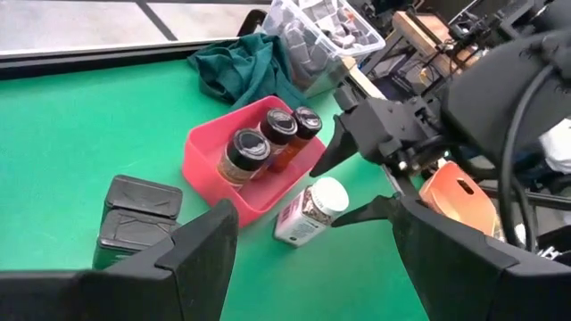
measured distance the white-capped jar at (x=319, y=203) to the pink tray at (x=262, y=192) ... 12.5cm.
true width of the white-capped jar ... 5.1cm.
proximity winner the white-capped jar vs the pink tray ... The white-capped jar.
